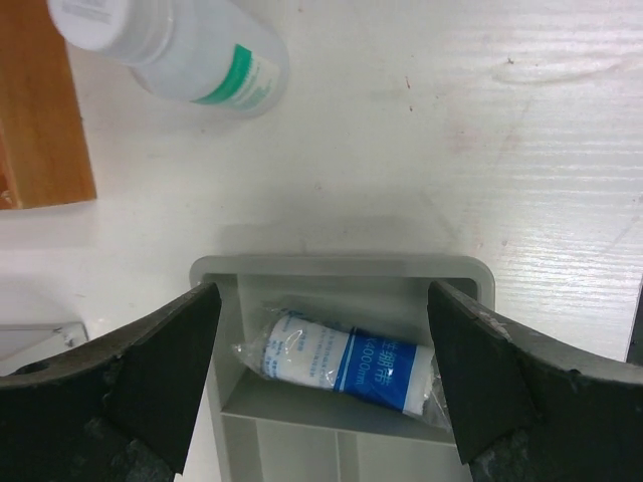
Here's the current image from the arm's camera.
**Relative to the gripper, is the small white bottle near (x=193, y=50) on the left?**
yes

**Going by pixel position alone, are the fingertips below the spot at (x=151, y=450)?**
No.

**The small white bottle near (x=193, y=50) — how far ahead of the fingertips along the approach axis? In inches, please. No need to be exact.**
Around 2 inches forward.

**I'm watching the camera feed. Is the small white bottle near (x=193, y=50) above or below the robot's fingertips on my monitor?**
In the image, the small white bottle near (x=193, y=50) is above the robot's fingertips.

